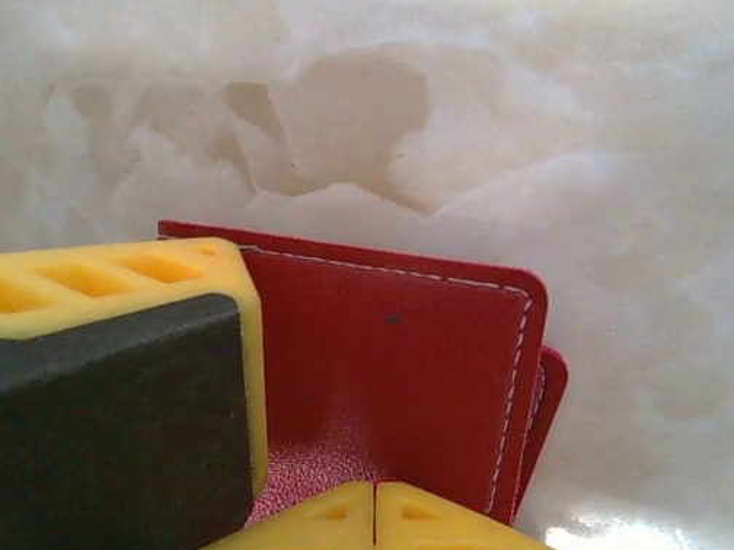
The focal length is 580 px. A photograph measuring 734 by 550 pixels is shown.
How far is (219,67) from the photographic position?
0.367ft

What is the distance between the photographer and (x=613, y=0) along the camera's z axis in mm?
92

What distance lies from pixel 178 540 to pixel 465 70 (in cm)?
8.4

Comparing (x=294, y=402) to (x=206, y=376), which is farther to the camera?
(x=294, y=402)

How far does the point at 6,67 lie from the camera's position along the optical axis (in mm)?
126

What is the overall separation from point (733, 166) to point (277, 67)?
0.080 meters

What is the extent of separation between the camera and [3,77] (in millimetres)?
126

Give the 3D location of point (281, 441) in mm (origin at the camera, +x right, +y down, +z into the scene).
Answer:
(-16, 32, 109)

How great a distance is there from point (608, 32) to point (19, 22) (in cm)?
11.8

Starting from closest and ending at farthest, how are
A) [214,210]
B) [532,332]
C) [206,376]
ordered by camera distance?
[206,376]
[532,332]
[214,210]

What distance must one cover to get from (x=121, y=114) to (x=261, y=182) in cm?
3.4

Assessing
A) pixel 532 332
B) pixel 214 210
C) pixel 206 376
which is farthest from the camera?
pixel 214 210

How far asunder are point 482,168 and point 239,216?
0.048m

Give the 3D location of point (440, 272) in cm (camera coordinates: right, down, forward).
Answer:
(1.2, 0.0, 9.6)

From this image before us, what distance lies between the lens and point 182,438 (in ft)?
0.198

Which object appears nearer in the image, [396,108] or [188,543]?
[188,543]

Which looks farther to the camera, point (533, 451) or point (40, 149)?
point (40, 149)

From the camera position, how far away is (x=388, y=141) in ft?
0.343

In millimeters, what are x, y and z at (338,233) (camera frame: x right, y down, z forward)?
(-5, -8, 109)

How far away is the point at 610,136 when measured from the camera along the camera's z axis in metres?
0.094

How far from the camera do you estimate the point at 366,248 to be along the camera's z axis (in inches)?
3.95

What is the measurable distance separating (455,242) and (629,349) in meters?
0.035

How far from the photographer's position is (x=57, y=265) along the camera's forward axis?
0.066 m
